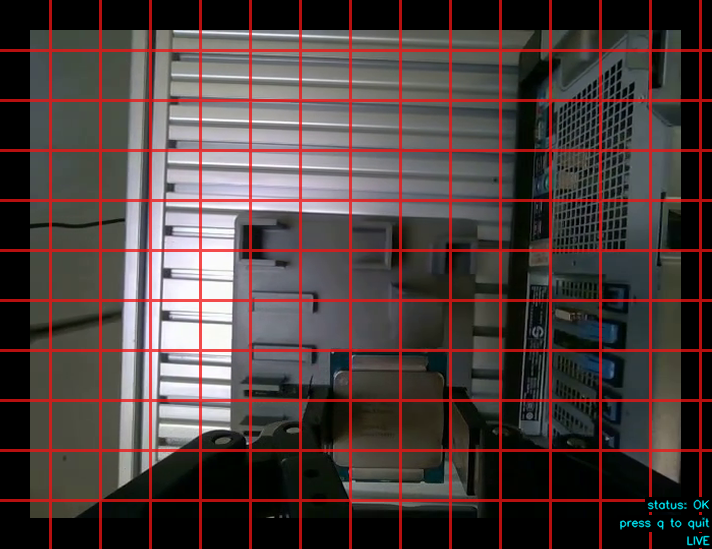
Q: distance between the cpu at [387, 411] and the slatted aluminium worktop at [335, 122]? 11.3 inches
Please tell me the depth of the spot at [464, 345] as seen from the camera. 14.3 inches
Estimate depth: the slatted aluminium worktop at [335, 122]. 14.4 inches
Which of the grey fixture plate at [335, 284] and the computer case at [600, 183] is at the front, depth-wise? the computer case
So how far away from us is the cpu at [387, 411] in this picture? 6.1 inches
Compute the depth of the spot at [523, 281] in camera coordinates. 13.8 inches
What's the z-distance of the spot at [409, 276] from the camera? 14.3 inches
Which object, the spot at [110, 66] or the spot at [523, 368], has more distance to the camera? the spot at [110, 66]
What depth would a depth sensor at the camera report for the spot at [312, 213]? 14.3 inches
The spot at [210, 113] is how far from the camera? 14.4 inches
